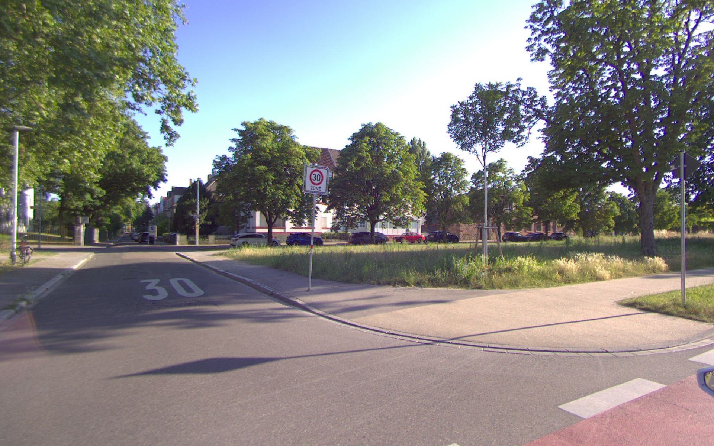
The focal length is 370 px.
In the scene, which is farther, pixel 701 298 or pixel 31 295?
pixel 31 295

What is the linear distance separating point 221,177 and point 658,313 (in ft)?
92.5

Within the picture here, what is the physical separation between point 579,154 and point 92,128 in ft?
81.7

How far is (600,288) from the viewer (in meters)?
8.85

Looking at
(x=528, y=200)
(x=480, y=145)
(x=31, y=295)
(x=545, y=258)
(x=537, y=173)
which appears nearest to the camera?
(x=31, y=295)

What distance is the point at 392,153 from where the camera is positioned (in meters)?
38.9

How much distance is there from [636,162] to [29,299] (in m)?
21.6

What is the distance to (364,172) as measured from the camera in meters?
42.7

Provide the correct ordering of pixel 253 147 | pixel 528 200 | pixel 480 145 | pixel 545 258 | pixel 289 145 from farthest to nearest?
pixel 528 200 → pixel 253 147 → pixel 289 145 → pixel 545 258 → pixel 480 145

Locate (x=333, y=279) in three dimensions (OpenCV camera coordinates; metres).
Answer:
(-0.71, 1.41, 9.96)

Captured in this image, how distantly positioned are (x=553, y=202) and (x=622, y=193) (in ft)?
73.3

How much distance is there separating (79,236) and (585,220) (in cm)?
6757

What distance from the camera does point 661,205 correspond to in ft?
212

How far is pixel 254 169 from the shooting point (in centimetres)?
2960

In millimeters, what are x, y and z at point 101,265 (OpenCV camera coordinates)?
(-10303, 1541, 14611)

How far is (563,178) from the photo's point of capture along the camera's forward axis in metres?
18.4

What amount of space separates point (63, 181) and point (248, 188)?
23.9m

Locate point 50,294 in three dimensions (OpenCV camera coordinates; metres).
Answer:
(-7.10, 1.53, 8.40)

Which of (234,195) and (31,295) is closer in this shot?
(31,295)

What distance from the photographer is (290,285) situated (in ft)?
30.7

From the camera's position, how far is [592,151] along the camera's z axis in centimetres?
1950

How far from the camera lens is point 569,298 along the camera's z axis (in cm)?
759

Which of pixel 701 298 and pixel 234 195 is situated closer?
pixel 701 298
